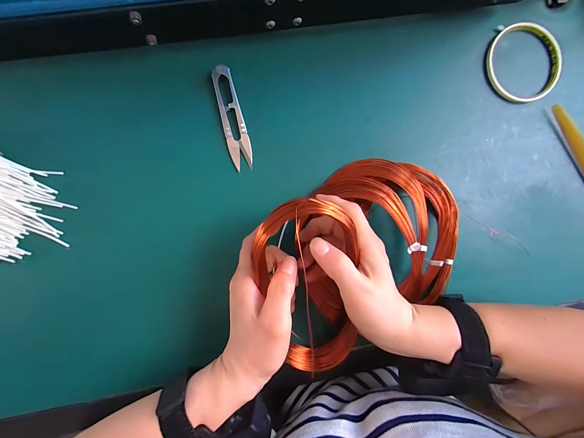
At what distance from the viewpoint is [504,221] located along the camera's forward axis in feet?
0.988

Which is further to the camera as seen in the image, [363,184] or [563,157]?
[563,157]

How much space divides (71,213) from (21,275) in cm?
7.9

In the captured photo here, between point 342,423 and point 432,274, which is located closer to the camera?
point 342,423

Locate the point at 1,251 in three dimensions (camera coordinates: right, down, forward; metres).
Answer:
(-0.279, 0.031, 0.255)

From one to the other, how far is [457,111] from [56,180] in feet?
1.424

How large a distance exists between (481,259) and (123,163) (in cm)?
40.6

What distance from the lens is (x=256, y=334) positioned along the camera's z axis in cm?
19.6

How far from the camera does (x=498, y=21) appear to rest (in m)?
0.293

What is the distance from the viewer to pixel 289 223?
274mm

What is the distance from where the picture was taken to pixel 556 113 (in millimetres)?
299

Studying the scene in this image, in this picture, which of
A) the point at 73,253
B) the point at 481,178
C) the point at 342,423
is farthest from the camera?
the point at 481,178

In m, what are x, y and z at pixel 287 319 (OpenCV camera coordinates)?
(-0.004, 0.075, 0.196)

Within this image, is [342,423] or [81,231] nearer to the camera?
[342,423]

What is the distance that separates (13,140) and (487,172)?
1.631 feet

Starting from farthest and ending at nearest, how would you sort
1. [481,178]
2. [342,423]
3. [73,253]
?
[481,178] → [73,253] → [342,423]

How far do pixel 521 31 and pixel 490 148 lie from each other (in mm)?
131

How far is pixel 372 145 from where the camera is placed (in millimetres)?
333

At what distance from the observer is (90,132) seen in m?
0.272

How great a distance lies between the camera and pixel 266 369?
20.1cm

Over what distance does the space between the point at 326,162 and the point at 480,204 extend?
0.604ft

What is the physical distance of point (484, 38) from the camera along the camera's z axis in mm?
294

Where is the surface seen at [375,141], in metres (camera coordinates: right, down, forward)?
(0.105, -0.097, 0.331)
